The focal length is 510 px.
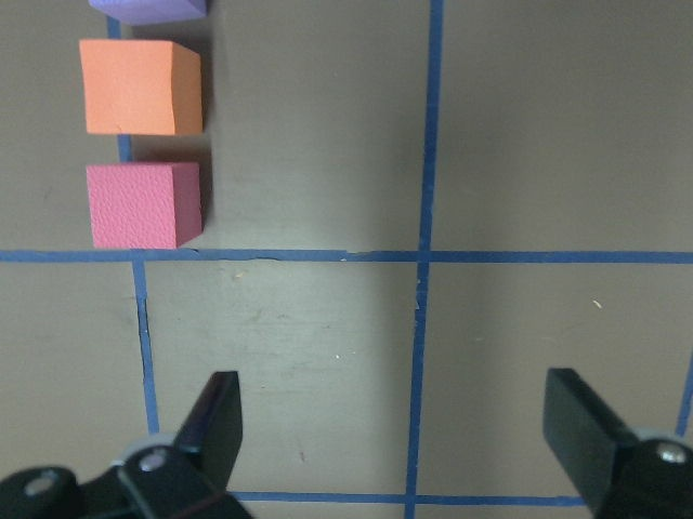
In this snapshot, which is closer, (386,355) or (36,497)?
(36,497)

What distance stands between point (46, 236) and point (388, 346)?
303mm

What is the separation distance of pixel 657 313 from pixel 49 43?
533mm

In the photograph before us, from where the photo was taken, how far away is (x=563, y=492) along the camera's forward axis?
1.553ft

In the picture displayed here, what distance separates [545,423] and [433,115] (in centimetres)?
29.1

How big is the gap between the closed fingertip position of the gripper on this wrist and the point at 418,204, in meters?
0.264

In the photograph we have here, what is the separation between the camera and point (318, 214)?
411 millimetres

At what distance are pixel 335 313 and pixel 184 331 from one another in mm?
133

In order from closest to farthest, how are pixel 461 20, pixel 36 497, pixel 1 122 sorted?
1. pixel 36 497
2. pixel 461 20
3. pixel 1 122

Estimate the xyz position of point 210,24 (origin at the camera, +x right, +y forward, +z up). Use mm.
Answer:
(-108, 377, 175)

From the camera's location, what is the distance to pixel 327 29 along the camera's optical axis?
37.5 centimetres

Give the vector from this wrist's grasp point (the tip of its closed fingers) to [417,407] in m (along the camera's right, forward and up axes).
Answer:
(0.044, 0.295, -0.095)

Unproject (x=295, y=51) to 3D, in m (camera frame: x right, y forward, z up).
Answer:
(-0.045, 0.380, 0.155)

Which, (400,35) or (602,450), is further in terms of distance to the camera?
(400,35)

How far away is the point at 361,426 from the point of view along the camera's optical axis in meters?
0.460

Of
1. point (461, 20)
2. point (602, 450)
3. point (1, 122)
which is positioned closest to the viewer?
point (602, 450)

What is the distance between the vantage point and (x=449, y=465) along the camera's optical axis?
469 mm

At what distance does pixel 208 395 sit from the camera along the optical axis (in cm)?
12.7

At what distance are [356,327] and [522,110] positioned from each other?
0.719ft

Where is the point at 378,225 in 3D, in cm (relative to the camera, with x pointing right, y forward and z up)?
(1.9, 41.2, 2.7)

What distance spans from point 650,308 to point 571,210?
0.369 feet

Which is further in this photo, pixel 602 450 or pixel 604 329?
pixel 604 329

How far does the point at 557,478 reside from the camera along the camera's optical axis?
47.0 cm

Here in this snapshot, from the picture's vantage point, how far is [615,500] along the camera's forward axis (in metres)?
0.079

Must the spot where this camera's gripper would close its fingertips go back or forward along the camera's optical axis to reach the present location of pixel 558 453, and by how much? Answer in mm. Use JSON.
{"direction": "back", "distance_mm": 24}

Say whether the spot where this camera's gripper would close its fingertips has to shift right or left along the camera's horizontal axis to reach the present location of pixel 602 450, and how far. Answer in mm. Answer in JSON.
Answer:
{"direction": "right", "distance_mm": 42}

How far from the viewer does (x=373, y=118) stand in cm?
39.1
